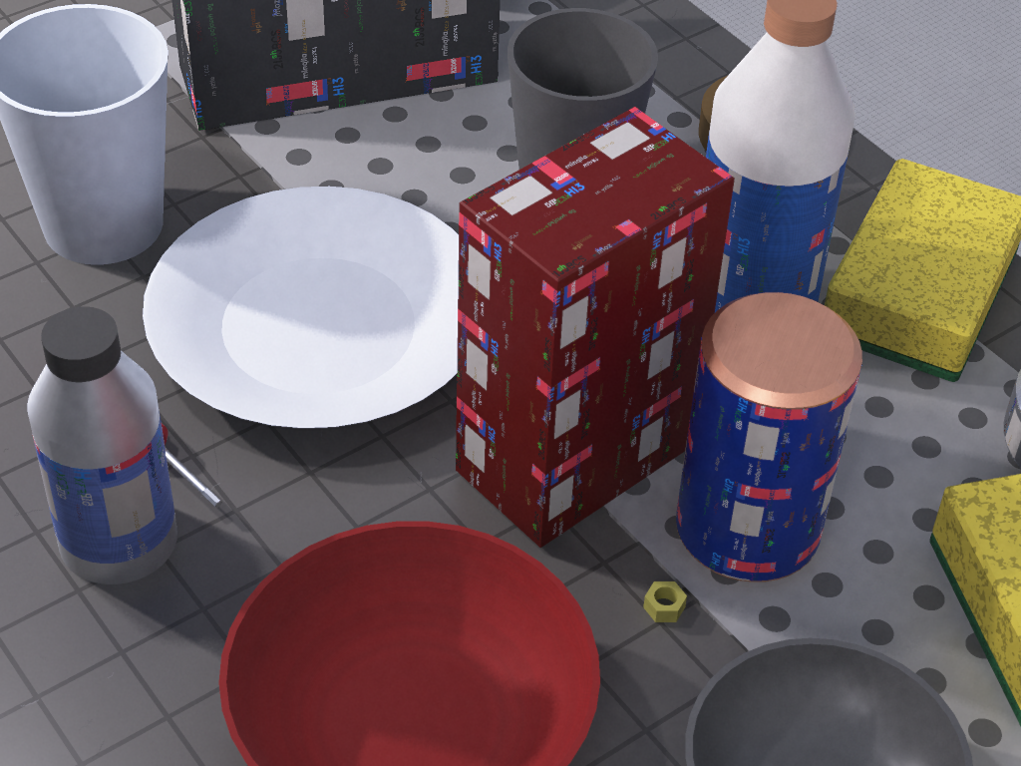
In camera coordinates, the sponge seen at (926, 267) has a depth of 95cm.
In this photo, of the can seen at (766, 434) and the plate seen at (308, 307), the one closer to the camera is the can.
The estimated depth of point (846, 182) from the camera is 105cm.
The distance between the lens and the bottle seen at (782, 154) is 85cm.
Seen from the camera, point (959, 352) lies at a depth of 93cm.
